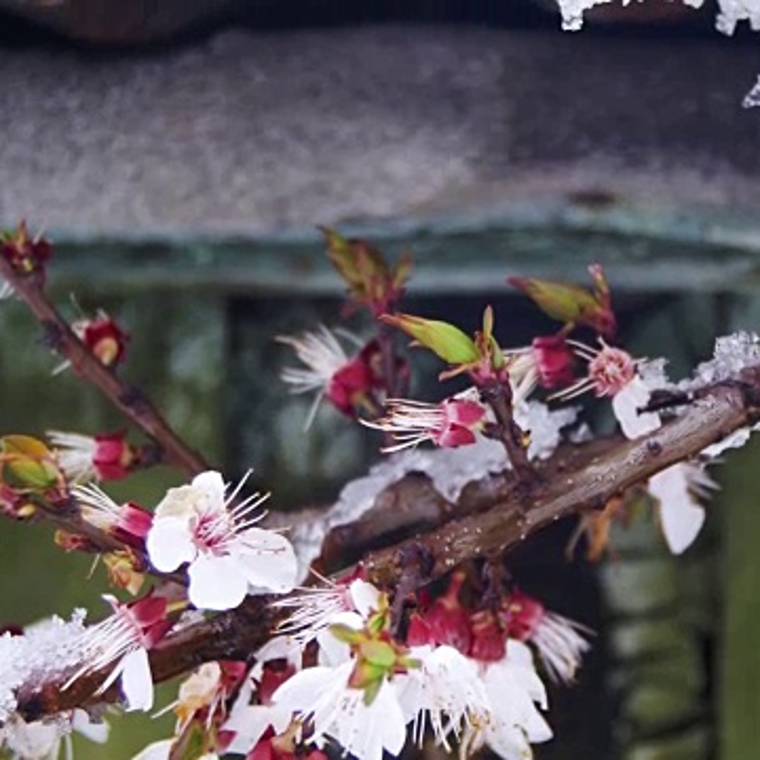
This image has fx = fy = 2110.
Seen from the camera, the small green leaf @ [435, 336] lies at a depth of 339 millimeters.
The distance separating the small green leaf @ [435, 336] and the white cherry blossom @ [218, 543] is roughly 49 millimeters.
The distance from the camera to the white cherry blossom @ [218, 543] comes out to 341 millimeters.
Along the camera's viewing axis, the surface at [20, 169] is 409 millimeters out.
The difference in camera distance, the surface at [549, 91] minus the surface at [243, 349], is -91 millimeters.
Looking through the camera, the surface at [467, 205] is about 389 millimeters away.
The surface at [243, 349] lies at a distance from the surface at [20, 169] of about 97 millimeters.
